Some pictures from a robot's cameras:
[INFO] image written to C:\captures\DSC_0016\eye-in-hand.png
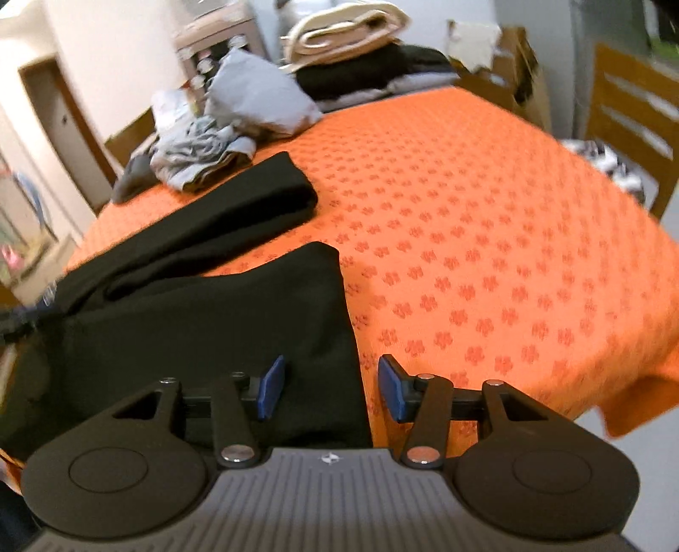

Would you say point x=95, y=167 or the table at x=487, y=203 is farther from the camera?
point x=95, y=167
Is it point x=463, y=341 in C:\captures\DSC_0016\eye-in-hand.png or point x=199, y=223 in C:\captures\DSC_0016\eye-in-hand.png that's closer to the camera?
point x=463, y=341 in C:\captures\DSC_0016\eye-in-hand.png
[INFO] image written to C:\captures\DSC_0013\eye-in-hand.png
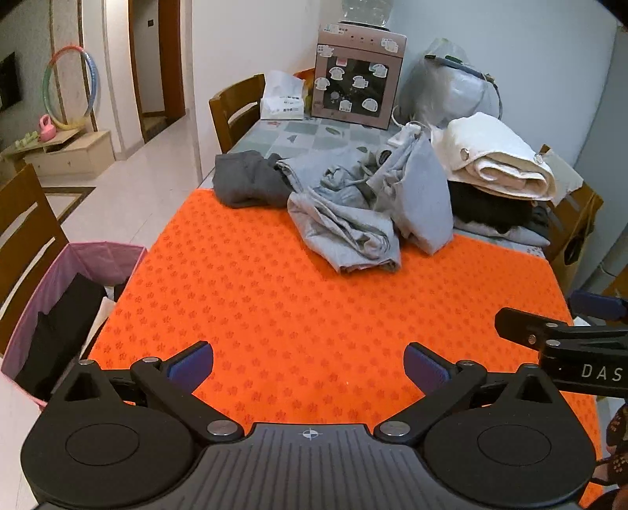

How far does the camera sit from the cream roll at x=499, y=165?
0.421 m
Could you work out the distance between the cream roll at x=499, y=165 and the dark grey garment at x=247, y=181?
0.453 m
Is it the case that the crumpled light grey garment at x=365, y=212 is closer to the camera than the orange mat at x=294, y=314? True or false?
false
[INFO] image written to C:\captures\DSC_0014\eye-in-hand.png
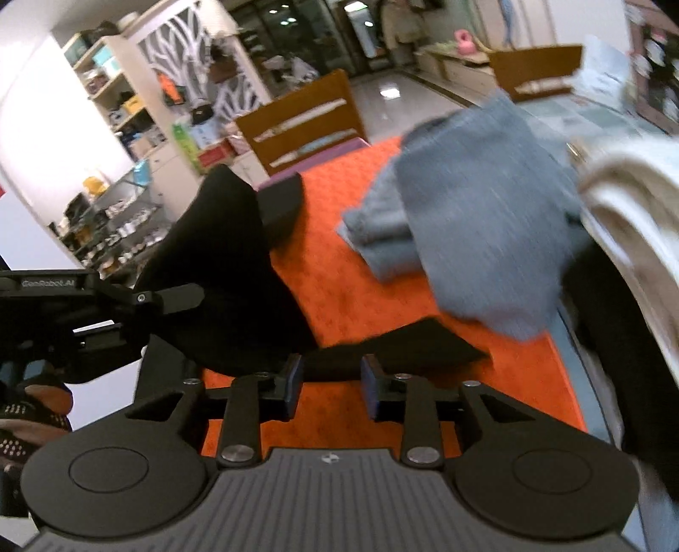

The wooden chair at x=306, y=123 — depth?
1.013 m
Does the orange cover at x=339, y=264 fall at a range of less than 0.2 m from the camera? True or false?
false
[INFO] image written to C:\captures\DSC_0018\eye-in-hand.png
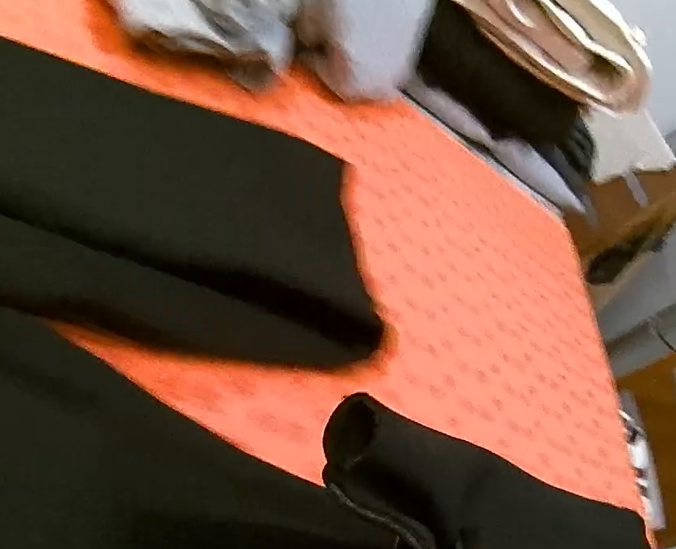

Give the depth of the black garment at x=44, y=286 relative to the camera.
0.194 m
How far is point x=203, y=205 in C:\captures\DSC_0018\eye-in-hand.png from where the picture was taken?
0.271 m
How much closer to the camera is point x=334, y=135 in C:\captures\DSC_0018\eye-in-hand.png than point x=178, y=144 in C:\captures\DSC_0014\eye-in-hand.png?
1.773 m
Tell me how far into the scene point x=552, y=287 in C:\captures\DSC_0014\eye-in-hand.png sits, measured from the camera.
0.204 m
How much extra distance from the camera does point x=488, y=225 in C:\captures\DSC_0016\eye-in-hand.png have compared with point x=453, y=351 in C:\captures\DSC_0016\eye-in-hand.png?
0.064 m
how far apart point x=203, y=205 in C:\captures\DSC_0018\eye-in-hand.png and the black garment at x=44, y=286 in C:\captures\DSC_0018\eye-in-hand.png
0.093 m
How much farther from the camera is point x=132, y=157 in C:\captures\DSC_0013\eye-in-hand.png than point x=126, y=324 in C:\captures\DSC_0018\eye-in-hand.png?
2.039 m
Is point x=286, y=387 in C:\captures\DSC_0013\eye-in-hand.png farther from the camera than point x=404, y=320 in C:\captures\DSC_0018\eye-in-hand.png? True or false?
false
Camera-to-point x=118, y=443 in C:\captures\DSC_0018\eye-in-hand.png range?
0.191 m
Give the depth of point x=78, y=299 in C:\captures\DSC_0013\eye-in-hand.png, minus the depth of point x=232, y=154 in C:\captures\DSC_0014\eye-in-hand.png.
-1.720 m
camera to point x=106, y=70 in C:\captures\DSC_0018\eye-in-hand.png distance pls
0.316 m
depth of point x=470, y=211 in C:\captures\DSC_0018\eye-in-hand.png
0.518 m
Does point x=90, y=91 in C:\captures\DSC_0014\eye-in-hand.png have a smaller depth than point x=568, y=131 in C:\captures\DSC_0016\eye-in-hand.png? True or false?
false
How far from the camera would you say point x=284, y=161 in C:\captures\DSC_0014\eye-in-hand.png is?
1.092 m
